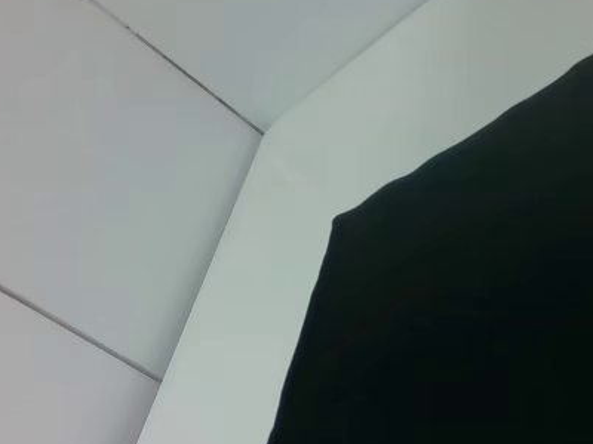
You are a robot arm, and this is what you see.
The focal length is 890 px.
Question: Estimate the camera's range to the tiled floor at <22, 132>. [inches] Round it. Number only.
Answer: 41

Question: The shirt at <556, 382> is how far from the camera? [inches] Round it. Number only.
Answer: 19

Question: How far is the spot at pixel <20, 370> from me, looking through this camera? [inches] Round it. Number only.
Answer: 37

Question: Let me know how far beyond the spot at pixel <344, 185> the spot at pixel <125, 125> sits along the viewing direction. [inches] Round it. Number only.
Answer: 8

Question: Where along the depth axis is the spot at pixel <236, 141>, counting from the camera? [inches] Round it. Number only.
Answer: 48

Question: Report the depth value at the spot at pixel <424, 67>. [inches] Round it. Number only.
Answer: 37

Question: I'd like the distance from the camera to the spot at pixel <202, 277>. [inches] Round it. Number only.
Answer: 44

